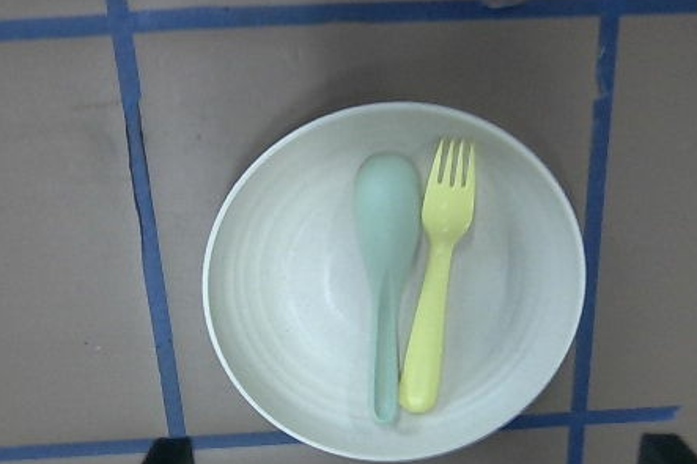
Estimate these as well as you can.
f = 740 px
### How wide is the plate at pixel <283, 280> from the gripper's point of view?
19.9 centimetres

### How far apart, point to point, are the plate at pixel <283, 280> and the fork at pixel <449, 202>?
10.1 centimetres

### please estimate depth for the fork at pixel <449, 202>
37.7 centimetres

